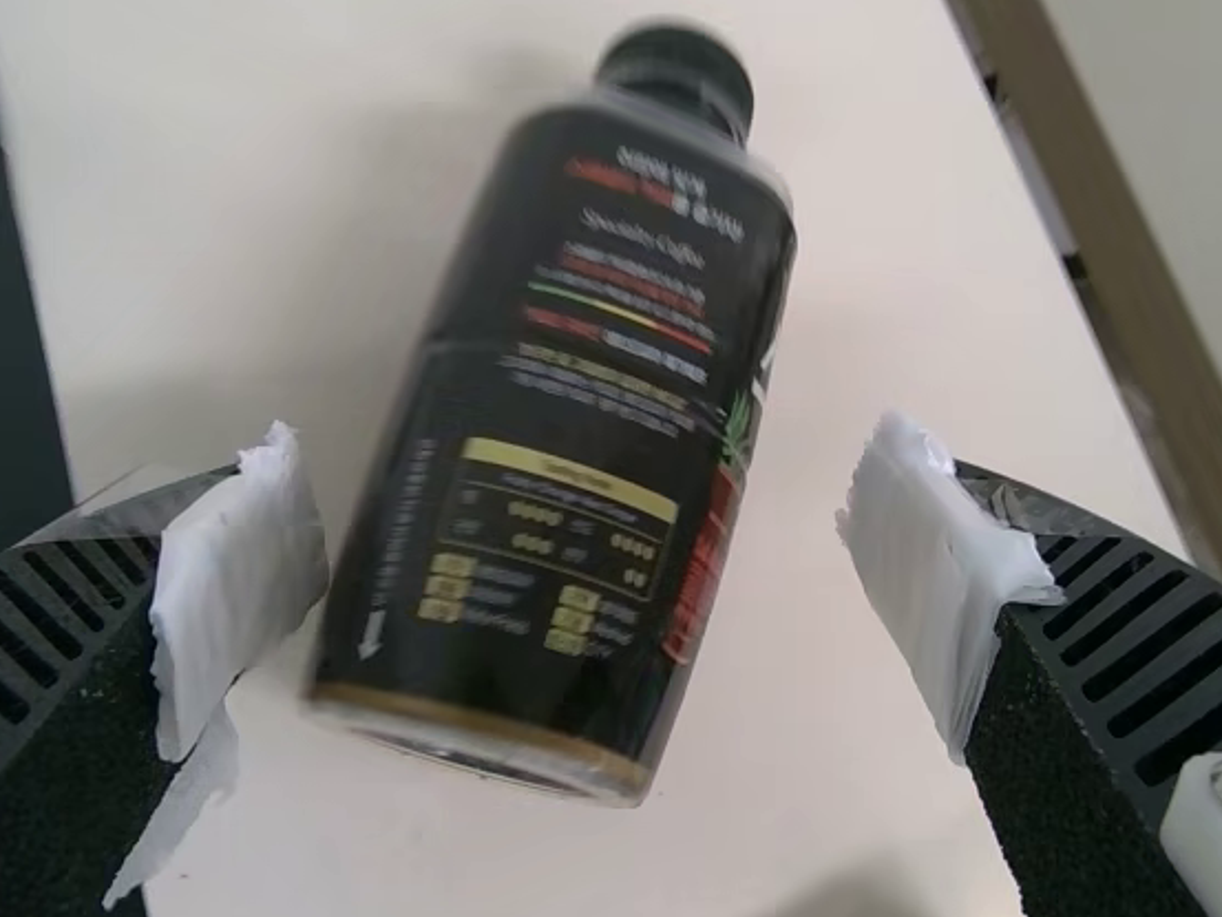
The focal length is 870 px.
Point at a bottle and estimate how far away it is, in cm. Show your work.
Pixel: (566, 436)
Endpoints: (420, 348), (751, 451)
Apparent size = √((751 - 420)² + (451 - 348)²) = 347 px
Physical size ≈ 5.5 cm
Distance = focal length · physical size / apparent size = 870 · 5.5 / 347 = 13.8 cm
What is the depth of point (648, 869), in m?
0.192
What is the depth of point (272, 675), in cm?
17.5
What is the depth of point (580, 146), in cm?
14.4
